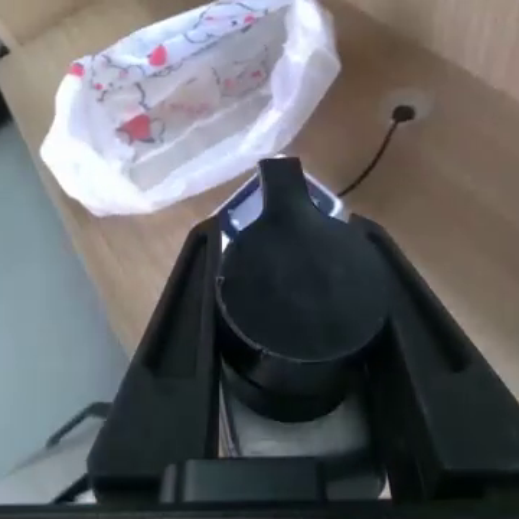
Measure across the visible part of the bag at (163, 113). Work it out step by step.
Real size ≈ 34.3 cm
Edge pixels: (46, 160), (333, 45)
Size in pixels = √((333 − 46)² + (160 − 45)²) = 309 px
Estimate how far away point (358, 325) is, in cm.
8.1
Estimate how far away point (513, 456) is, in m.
0.065
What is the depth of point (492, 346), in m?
0.380
